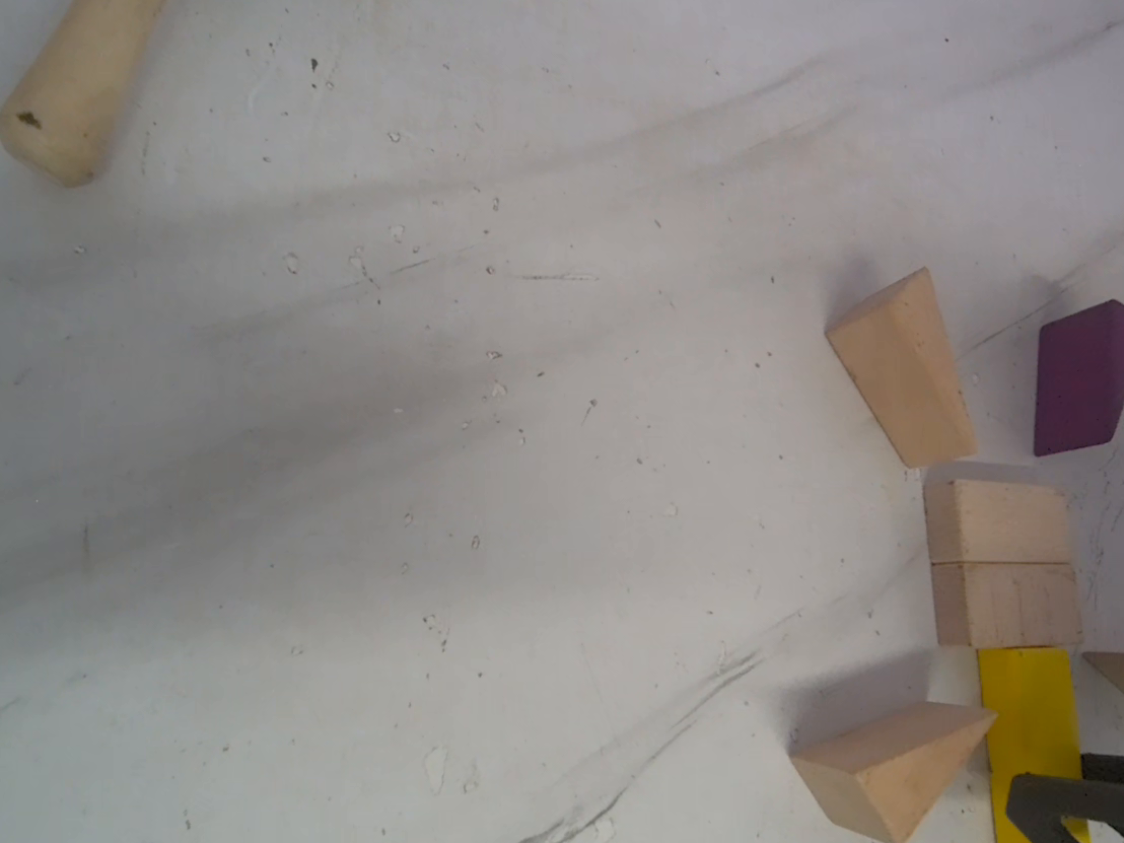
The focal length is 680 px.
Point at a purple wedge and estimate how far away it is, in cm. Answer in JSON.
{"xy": [1091, 376], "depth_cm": 27.7}
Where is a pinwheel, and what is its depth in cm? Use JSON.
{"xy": [1004, 579], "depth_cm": 25.6}
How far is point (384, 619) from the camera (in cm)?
19.5
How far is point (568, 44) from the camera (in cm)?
24.3
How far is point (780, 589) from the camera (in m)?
0.240
